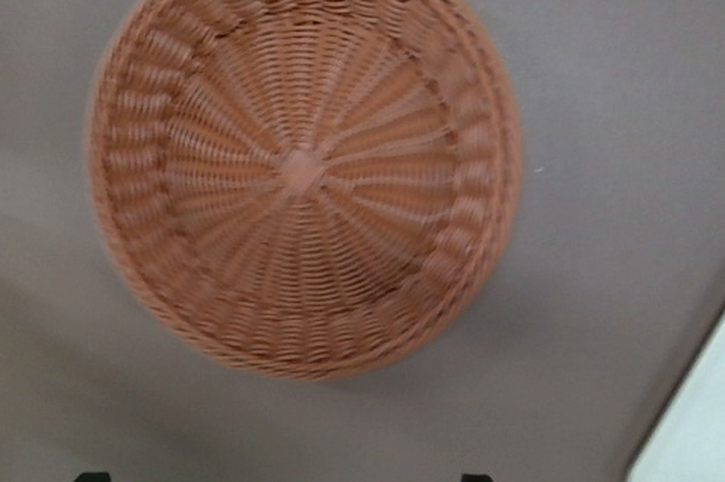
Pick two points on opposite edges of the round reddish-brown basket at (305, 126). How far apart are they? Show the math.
Physical size ≈ 28.8 cm
Opposite edges: (90, 153), (519, 153)
Size in pixels = 519 - 90 = 429 px
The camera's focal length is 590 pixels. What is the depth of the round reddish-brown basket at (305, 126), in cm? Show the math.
Depth = focal length * physical size / size in pixels = 590 * 28.8 / 429 = 39.6 cm
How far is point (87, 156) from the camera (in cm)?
40.9
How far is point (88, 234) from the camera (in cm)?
48.8
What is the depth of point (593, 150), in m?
0.407
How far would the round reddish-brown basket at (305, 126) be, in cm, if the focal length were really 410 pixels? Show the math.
Depth = focal length * physical size / size in pixels = 410 * 28.8 / 429 = 27.5 cm
